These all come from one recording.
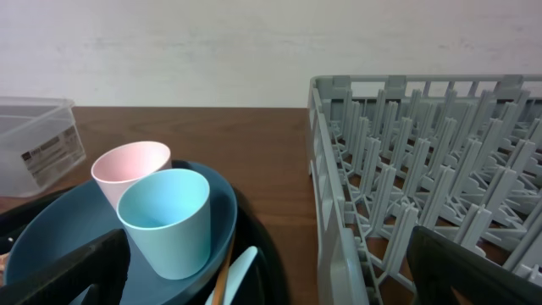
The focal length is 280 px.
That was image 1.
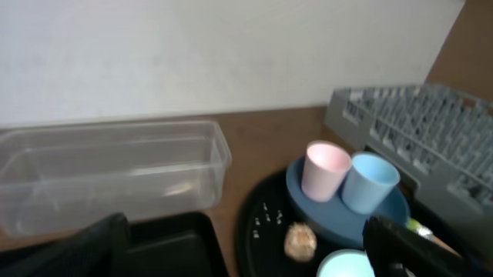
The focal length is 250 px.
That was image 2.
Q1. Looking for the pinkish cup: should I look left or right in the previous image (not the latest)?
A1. left

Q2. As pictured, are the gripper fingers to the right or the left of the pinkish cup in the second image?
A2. left

